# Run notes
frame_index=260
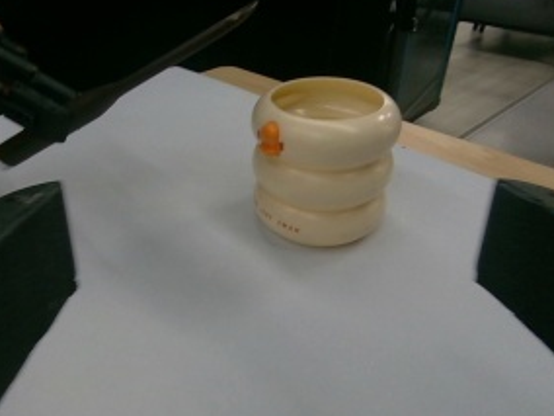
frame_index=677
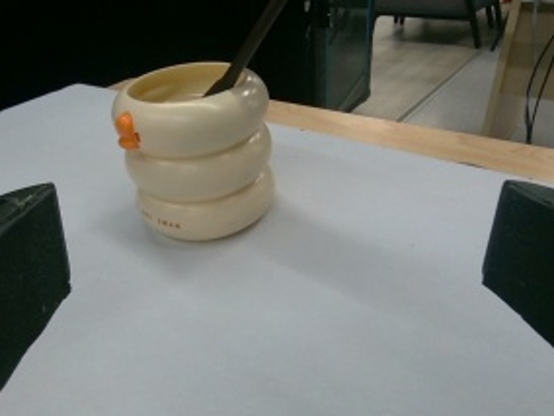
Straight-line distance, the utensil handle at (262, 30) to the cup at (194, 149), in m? 0.078
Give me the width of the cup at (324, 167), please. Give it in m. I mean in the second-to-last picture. 0.095
